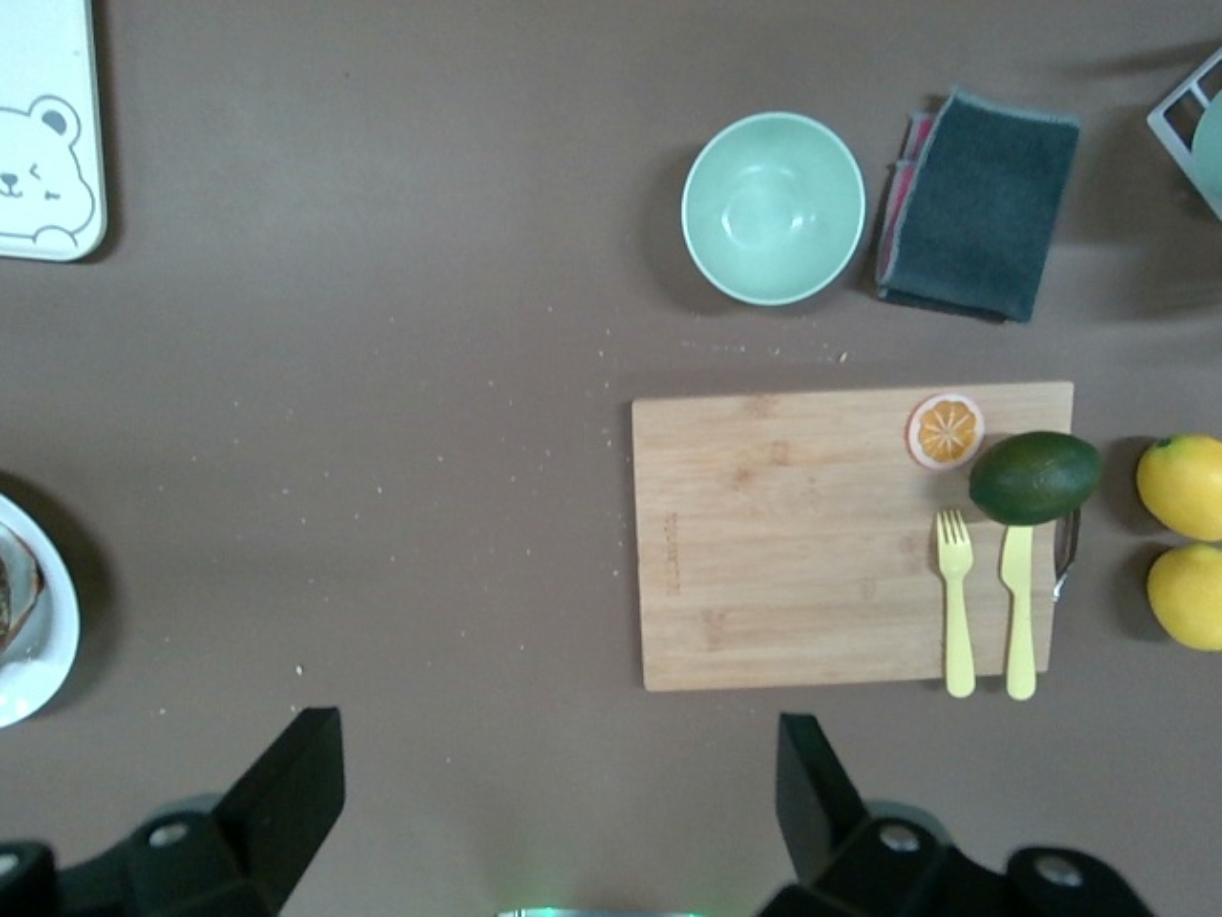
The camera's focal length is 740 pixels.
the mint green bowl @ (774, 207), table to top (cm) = 4.6
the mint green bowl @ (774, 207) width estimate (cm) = 11.8
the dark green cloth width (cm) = 10.4
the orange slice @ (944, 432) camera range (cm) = 54.2
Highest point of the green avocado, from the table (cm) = 8.1
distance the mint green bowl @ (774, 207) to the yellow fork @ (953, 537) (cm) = 27.9
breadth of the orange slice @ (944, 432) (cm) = 5.6
